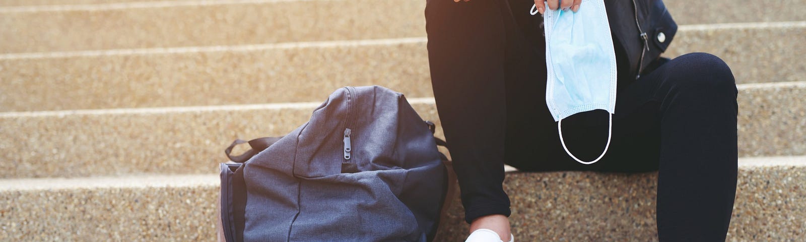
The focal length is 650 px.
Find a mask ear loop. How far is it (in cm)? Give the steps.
Location: (605, 146)
Opposite edges: (560, 142), (609, 140)
Apparent span = √((609 − 560)² + (142 − 140)²) = 49 px
Real span ≈ 6.8 cm
Depth = focal length × real span ÷ apparent span = 650 × 6.8 ÷ 49 = 90.2 cm
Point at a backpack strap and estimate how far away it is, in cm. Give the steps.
Location: (252, 151)
Opposite edges: (226, 156), (282, 137)
Apparent span = √((282 − 226)² + (156 − 137)²) = 59 px
Real span ≈ 9.0 cm
Depth = focal length × real span ÷ apparent span = 650 × 9.0 ÷ 59 = 99.2 cm
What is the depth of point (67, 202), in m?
1.108
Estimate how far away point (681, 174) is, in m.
0.853
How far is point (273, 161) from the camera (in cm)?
92.7
